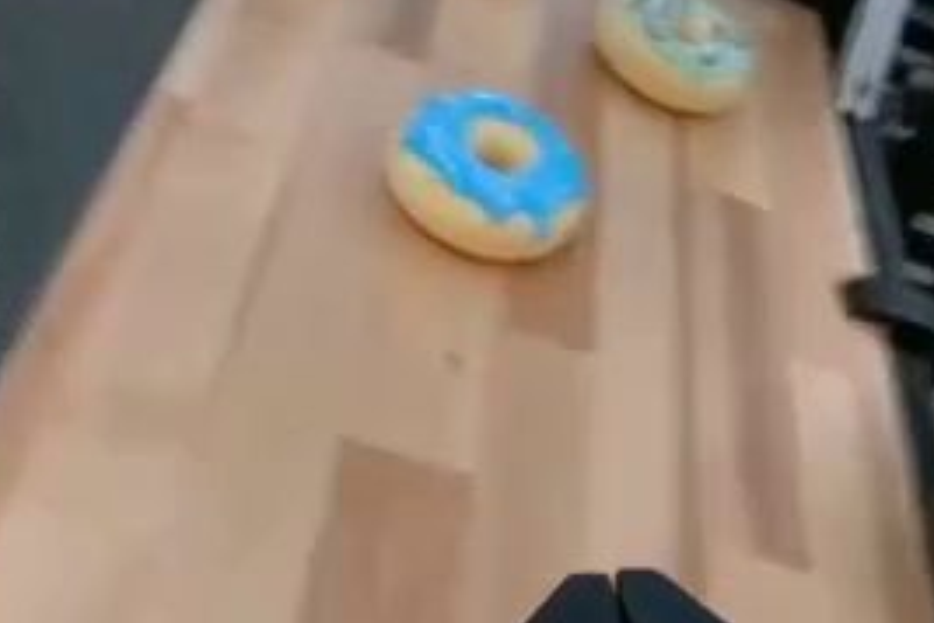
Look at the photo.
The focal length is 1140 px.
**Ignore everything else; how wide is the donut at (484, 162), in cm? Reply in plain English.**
Measured across, the donut at (484, 162) comes to 7.6 centimetres.

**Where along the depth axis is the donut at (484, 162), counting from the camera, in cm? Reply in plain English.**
In camera coordinates, the donut at (484, 162) has a depth of 46.3 centimetres.

